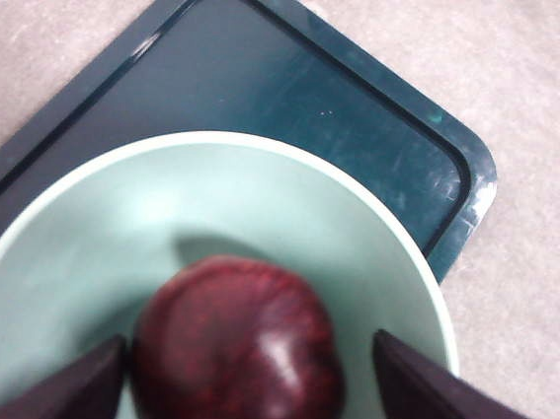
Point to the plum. (238, 365)
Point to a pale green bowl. (223, 196)
